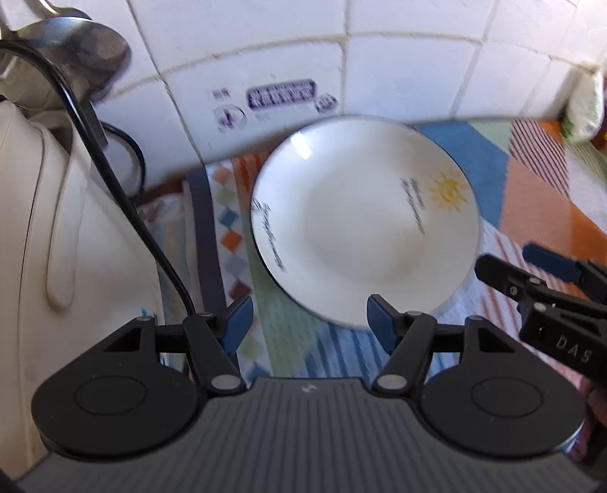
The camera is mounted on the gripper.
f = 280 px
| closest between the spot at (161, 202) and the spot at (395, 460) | the spot at (395, 460) |
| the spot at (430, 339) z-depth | 80 mm |
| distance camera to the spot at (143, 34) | 134 mm |
